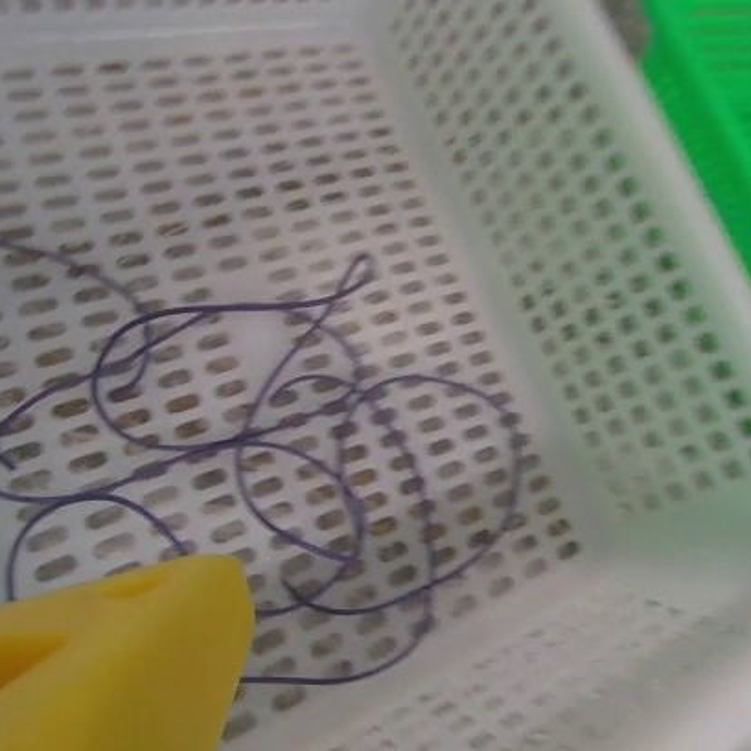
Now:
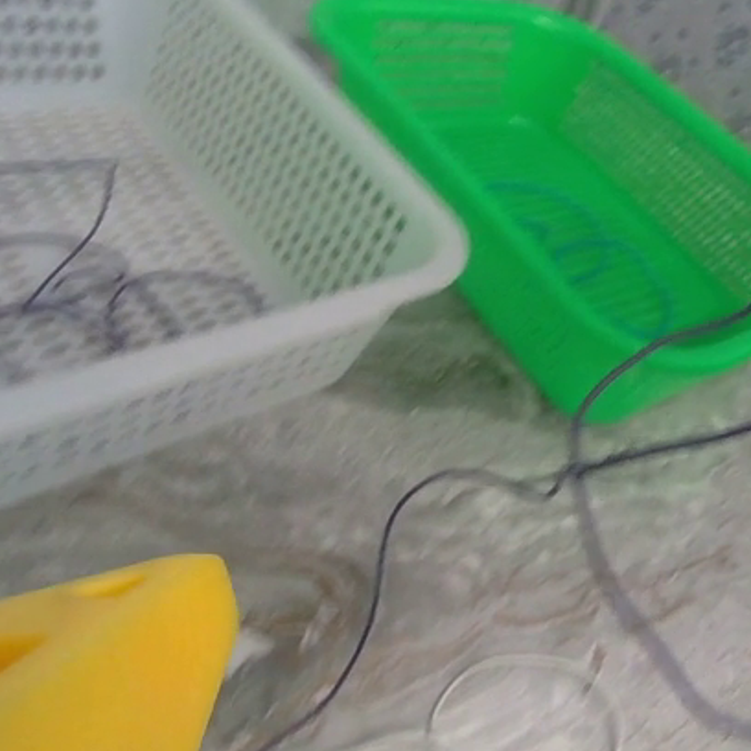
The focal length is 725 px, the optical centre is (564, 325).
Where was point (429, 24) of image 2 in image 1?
out of view
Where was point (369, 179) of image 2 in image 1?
[732, 372]
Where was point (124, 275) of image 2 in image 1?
[357, 378]
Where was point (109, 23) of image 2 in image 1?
out of view
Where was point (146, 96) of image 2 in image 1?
[388, 38]
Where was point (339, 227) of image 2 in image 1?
[658, 395]
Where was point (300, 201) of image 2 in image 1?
[603, 323]
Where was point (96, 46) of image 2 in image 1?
out of view
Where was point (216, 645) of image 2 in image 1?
on the gripper
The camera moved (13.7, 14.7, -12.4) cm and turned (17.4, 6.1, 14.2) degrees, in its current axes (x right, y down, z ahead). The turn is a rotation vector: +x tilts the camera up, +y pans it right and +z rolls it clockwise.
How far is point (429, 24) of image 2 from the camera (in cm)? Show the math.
Same point in image 1: out of view, so can't triangulate
Depth by eye ≈ 54.5 cm
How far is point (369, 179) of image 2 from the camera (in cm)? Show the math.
Same point in image 1: (732, 372)
Lens distortion: small
Corrected for the turn = (732, 372) rotated by (-17.4, -6.1, -14.2) degrees = (695, 563)
Disparity in y = 563 − 179 = 384 px
Pixels from centre = 563 − 325 = 238 px
Depth = (focal length × move down − pixels from centre × move ahead) ÷ disparity = (725 × 14.7 − 238 × (-12.4)) ÷ 384 = (10657.5 − (-2951.2)) ÷ 384 = 13608.7 ÷ 384 = 35.4 cm
